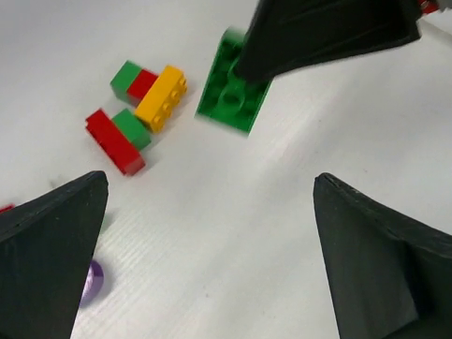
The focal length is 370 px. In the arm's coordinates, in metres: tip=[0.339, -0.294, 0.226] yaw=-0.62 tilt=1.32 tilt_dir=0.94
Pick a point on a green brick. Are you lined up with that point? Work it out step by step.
Green brick: pixel (129, 125)
Where the gripper would land if it went straight down: (206, 251)
Gap right in the picture ≈ -0.073 m
Gap up in the picture ≈ 0.108 m
Picture right, in the arm's axes = (cos(yaw), sin(yaw)) = (cos(-0.62), sin(-0.62)) = (0.814, -0.581)
Picture up, in the arm's axes = (-sin(yaw), cos(yaw)) = (0.581, 0.814)
Move = gap right · picture right + gap up · picture up = -0.073 · (0.814, -0.581) + 0.108 · (0.581, 0.814) = (0.003, 0.130) m
Goal = tip + move = (0.339, -0.294) + (0.003, 0.130) = (0.342, -0.164) m
Length of the move = √(0.003² + 0.130²) = 0.130 m
Lined up (within 0.02 m)? 0.130 ≥ 0.02, so no
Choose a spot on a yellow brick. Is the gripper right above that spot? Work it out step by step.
Yellow brick: pixel (165, 95)
Where the gripper would land if it went straight down: (206, 251)
Gap right in the picture ≈ -0.042 m
Gap up in the picture ≈ 0.141 m
Picture right, in the arm's axes = (cos(yaw), sin(yaw)) = (cos(-0.62), sin(-0.62)) = (0.814, -0.581)
Picture up, in the arm's axes = (-sin(yaw), cos(yaw)) = (0.581, 0.814)
Move = gap right · picture right + gap up · picture up = -0.042 · (0.814, -0.581) + 0.141 · (0.581, 0.814) = (0.048, 0.139) m
Goal = tip + move = (0.339, -0.294) + (0.048, 0.139) = (0.387, -0.155) m
Length of the move = √(0.048² + 0.139²) = 0.147 m
Lined up (within 0.02 m)? 0.147 ≥ 0.02, so no
